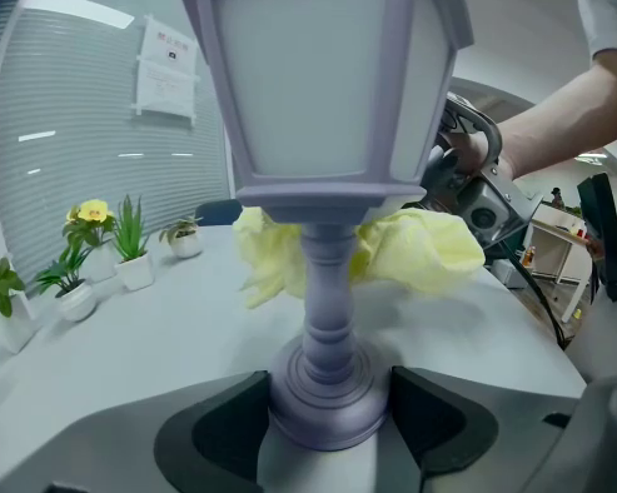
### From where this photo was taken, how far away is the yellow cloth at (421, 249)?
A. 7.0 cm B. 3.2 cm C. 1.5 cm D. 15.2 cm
A.

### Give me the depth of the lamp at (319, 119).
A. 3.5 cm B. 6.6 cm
A.

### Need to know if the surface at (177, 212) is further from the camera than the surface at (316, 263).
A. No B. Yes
B.

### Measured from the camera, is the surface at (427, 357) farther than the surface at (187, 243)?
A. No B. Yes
A.

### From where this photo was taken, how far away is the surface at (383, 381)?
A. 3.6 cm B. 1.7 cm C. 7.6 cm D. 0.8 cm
C.

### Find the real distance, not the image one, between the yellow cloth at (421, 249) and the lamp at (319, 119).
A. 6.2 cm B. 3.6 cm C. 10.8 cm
A.

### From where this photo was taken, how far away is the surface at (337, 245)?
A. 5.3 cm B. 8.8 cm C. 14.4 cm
A.

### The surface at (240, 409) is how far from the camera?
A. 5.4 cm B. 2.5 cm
A.

